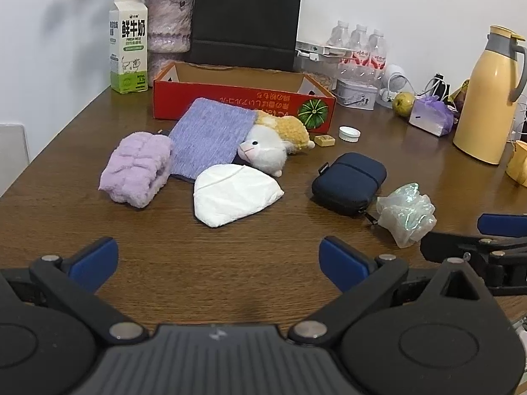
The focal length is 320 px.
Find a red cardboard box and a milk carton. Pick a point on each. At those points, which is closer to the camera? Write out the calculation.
Red cardboard box: at (278, 92), depth ≈ 52.8 cm
Milk carton: at (128, 16), depth ≈ 62.9 cm
Depths: 52.8 < 62.9
Closer to the camera: red cardboard box
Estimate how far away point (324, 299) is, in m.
0.224
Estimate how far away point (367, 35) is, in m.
0.811
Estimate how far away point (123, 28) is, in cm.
63.5
